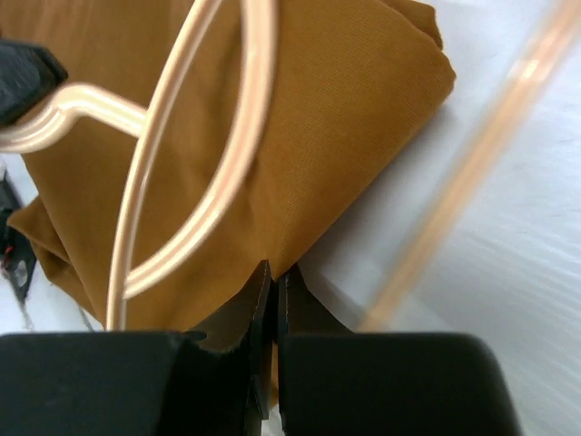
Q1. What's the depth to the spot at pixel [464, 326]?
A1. 0.123m

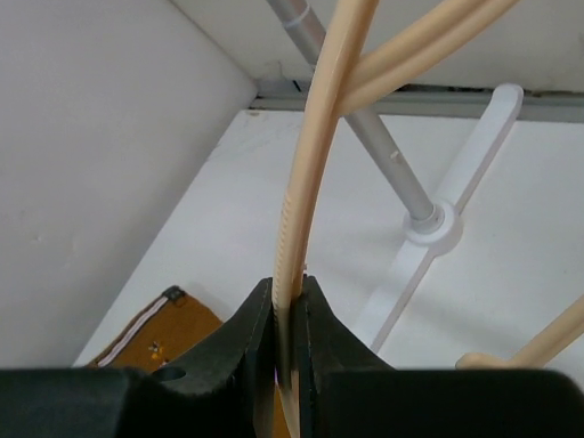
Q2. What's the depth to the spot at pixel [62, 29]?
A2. 0.692m

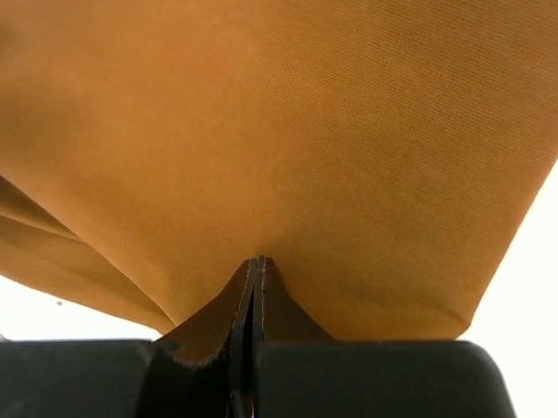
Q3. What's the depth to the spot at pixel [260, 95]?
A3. 0.141m

